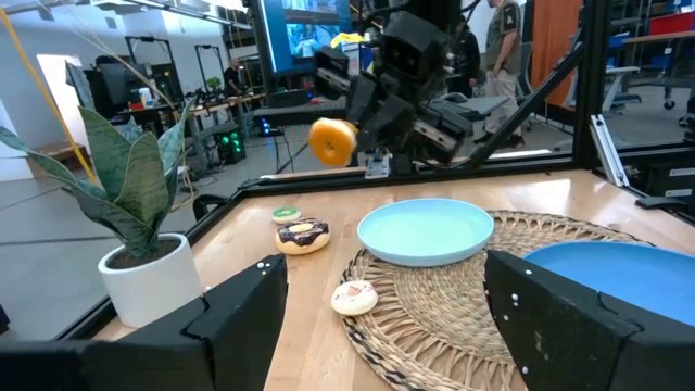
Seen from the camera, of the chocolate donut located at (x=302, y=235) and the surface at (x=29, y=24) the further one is the surface at (x=29, y=24).
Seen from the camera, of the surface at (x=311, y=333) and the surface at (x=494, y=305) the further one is the surface at (x=311, y=333).
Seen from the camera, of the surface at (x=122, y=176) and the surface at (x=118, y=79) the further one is the surface at (x=118, y=79).
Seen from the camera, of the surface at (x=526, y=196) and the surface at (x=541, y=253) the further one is the surface at (x=526, y=196).
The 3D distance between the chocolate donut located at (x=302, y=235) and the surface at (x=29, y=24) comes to 496.6 centimetres.
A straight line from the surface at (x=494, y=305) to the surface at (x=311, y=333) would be 28.5 centimetres long.
